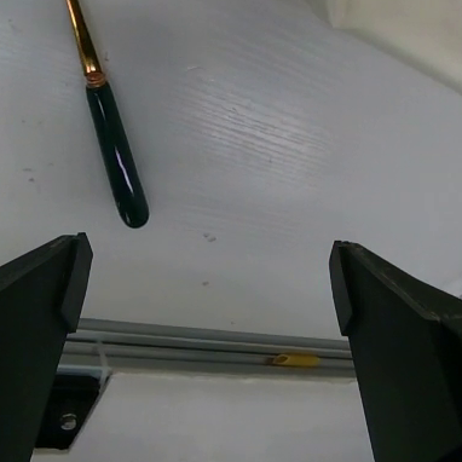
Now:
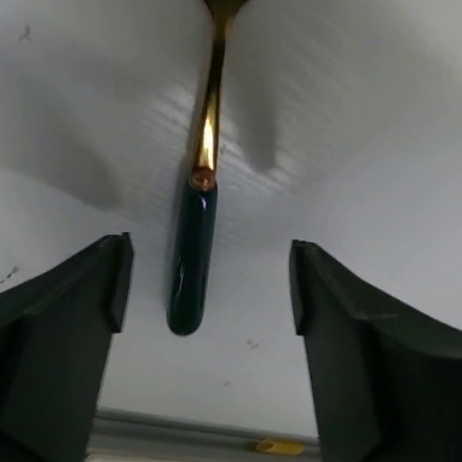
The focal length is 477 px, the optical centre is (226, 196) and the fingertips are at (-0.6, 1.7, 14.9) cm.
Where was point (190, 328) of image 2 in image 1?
[141, 221]
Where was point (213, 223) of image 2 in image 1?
[117, 113]
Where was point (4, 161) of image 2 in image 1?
out of view
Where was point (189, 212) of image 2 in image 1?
[94, 108]
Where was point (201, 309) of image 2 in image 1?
[144, 201]
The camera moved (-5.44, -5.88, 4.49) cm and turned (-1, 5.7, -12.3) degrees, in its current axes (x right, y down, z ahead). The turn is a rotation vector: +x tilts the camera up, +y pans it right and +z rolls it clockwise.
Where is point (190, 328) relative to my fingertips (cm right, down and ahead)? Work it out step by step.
Same point in image 1: (141, 221)
Lens distortion: small
Corrected for the turn = (141, 221) rotated by (1, -5.7, 12.3) degrees = (89, 189)
Parallax in y = 189 − 328 = -139 px
Pixels from centre = 189 − 196 = -7 px
Depth = (focal length × move down − pixels from centre × move ahead) ÷ parallax = (477 × (-5.88) − (-7) × 4.49) ÷ (-139) = (-2804.76 − (-31.43)) ÷ (-139) = -2773.33 ÷ (-139) = 20.0 cm
Right of the camera = (x − centre x) × depth ÷ focal length = (190 − 226) × 20.0 ÷ 477 = -1.5 cm
Down from the camera = (y − centre y) × depth ÷ focal length = (328 − 196) × 20.0 ÷ 477 = 5.5 cm
Offset = (right, down, depth) − fingertips = (-1.5, 5.5, 20.0) − (-0.6, 1.7, 14.9) = (-0.9, 3.8, 5.1) cm
Between the fingers? no
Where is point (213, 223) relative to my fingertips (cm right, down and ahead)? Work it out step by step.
Same point in image 1: (117, 113)
Lens distortion: small
Corrected for the turn = (117, 113) rotated by (1, -5.7, 12.3) degrees = (88, 75)
Parallax in y = 75 − 223 = -148 px
Pixels from centre = 75 − 196 = -121 px
Depth = (focal length × move down − pixels from centre × move ahead) ÷ parallax = (477 × (-5.88) − (-121) × 4.49) ÷ (-148) = (-2804.76 − (-543.29)) ÷ (-148) = -2261.47 ÷ (-148) = 15.3 cm
Right of the camera = (x − centre x) × depth ÷ focal length = (213 − 226) × 15.3 ÷ 477 = -0.4 cm
Down from the camera = (y − centre y) × depth ÷ focal length = (223 − 196) × 15.3 ÷ 477 = 0.9 cm
Offset = (right, down, depth) − fingertips = (-0.4, 0.9, 15.3) − (-0.6, 1.7, 14.9) = (0.2, -0.8, 0.4) cm
Between the fingers? maybe
